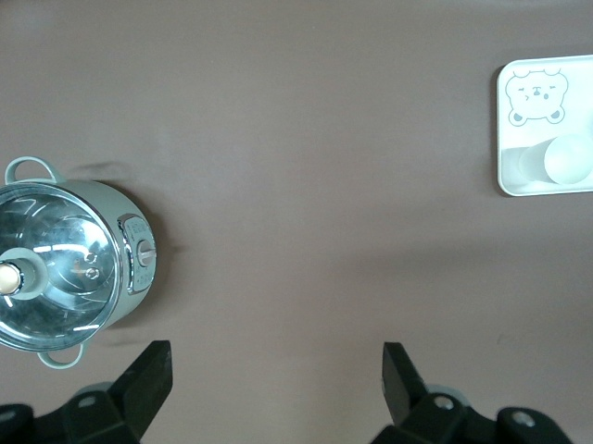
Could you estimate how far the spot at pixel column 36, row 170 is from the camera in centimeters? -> about 61.5cm
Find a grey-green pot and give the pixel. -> column 66, row 267
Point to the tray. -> column 506, row 129
